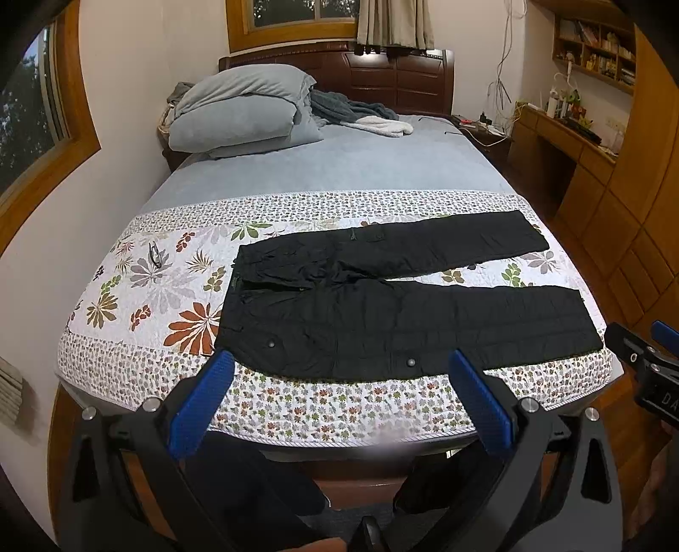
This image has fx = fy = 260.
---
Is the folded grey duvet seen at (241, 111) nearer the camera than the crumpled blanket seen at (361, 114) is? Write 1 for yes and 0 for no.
1
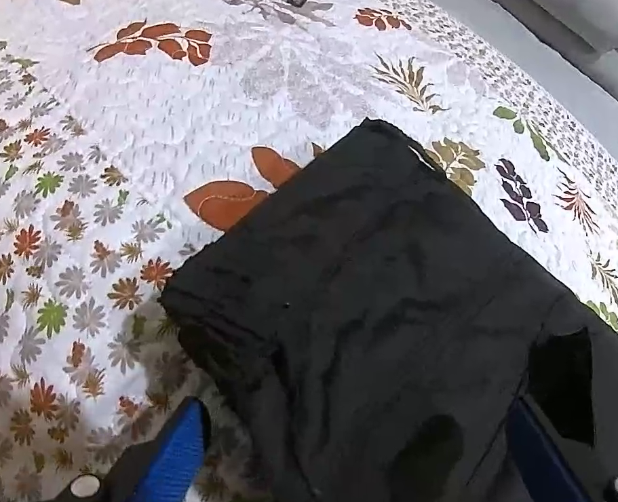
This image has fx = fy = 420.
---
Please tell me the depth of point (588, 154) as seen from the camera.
19.8 in
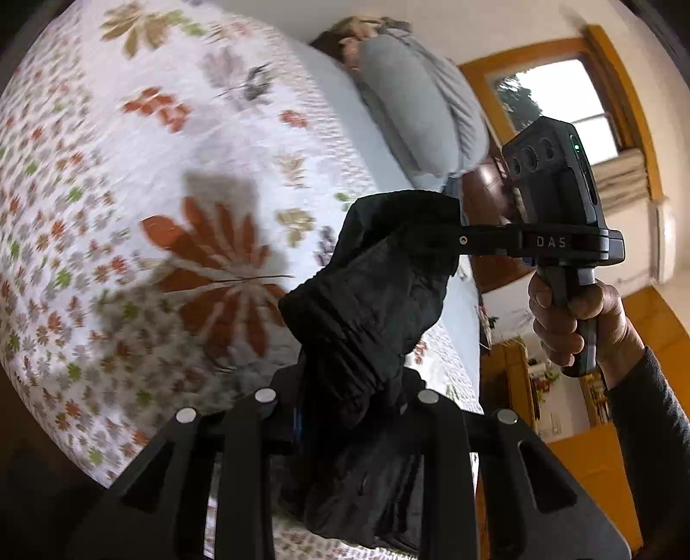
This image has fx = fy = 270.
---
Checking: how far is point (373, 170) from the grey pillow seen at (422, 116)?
15.4 in
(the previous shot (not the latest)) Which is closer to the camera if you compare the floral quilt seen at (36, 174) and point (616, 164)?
The floral quilt seen at (36, 174)
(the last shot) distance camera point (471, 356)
43.2 in
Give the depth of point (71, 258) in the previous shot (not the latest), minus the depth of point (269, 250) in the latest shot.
-5.4 in
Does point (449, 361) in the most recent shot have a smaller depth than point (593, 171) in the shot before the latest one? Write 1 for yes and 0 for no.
0
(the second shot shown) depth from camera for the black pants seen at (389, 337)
5.2 in
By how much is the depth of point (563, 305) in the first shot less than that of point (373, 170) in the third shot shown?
9.0 in
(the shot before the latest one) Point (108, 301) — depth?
5.7 in
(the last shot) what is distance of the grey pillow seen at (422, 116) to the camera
32.7 in
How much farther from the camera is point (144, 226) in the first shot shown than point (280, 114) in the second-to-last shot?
21.4 in
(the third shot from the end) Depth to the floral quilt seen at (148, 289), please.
22.9 in
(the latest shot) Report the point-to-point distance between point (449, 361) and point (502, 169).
60.4 in
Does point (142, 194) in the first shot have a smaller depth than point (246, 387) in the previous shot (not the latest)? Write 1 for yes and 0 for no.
0
